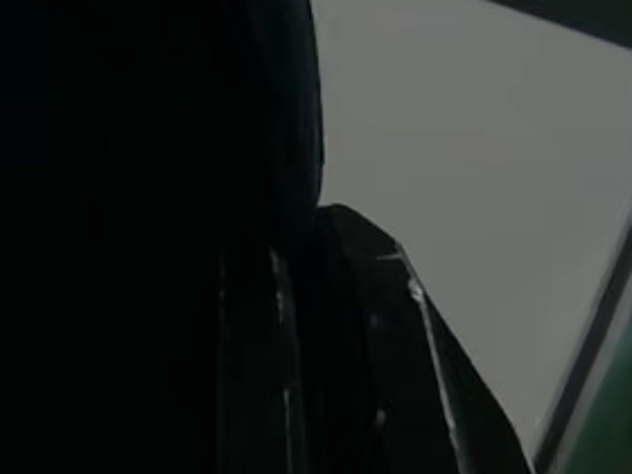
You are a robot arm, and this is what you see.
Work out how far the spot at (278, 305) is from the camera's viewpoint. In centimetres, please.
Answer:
8.5 centimetres
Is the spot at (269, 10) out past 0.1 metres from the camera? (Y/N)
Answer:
N
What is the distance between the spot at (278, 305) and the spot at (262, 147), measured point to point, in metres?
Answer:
0.016 metres
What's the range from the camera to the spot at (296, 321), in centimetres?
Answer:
8.7 centimetres
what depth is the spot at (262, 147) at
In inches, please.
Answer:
3.5 inches
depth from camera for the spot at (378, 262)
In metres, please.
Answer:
0.086 metres
